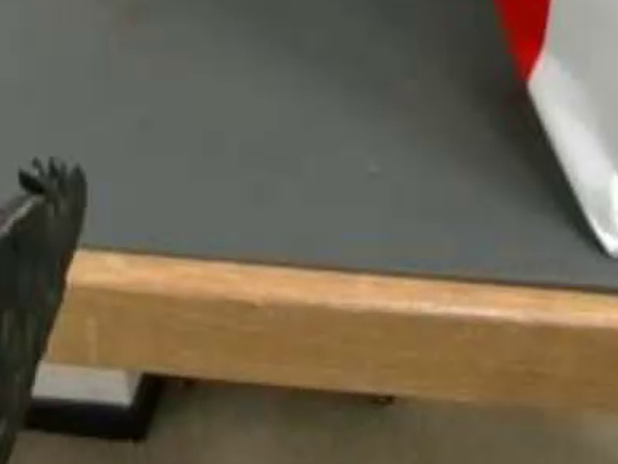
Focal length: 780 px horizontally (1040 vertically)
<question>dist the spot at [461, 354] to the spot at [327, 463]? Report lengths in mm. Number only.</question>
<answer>1009</answer>
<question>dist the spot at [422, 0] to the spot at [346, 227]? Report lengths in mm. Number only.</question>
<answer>137</answer>
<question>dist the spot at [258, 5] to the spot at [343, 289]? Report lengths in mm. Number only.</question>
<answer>156</answer>
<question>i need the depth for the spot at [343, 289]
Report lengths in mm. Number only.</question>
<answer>230</answer>
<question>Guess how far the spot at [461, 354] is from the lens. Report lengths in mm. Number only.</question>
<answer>228</answer>
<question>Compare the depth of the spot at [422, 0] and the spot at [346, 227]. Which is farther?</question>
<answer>spot at [422, 0]</answer>
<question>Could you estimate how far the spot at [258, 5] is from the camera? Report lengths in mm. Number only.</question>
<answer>353</answer>
